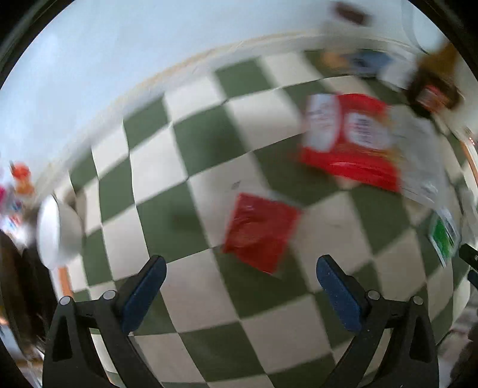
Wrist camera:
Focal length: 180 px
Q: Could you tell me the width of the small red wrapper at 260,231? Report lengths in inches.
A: Roughly 2.4 in.
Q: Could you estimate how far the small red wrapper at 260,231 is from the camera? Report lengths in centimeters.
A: Roughly 17.5 cm.
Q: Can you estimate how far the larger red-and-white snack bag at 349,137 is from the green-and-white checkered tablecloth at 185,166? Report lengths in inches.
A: Roughly 7.9 in.
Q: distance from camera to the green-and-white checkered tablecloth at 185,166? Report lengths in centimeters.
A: Roughly 20.7 cm.
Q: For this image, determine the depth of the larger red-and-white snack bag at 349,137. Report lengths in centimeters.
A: Roughly 18.3 cm.
